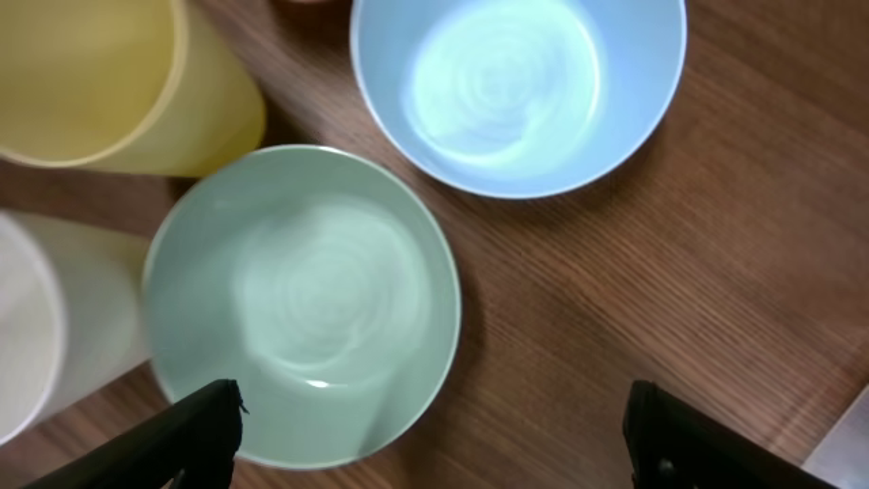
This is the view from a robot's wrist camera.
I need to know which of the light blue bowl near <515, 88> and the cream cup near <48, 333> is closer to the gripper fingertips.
cream cup
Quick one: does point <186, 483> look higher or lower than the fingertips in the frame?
lower
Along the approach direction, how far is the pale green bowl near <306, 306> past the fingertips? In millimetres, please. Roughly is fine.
105
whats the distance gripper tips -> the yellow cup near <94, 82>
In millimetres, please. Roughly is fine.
191
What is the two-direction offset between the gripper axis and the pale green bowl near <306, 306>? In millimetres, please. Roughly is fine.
61 left; 46 down
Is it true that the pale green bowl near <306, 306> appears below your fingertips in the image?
no
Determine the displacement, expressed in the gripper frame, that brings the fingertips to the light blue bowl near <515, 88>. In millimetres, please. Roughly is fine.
37 right; 48 up; 145 forward
